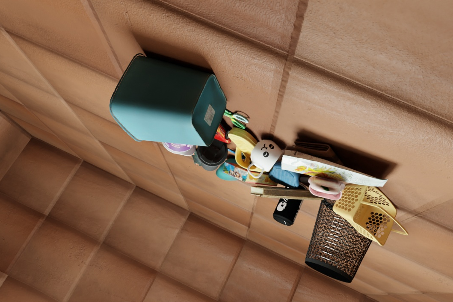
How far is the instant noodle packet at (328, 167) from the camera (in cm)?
105.2
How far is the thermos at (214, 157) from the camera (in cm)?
142.4
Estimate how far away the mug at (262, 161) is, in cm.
116.2
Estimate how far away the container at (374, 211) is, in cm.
115.2
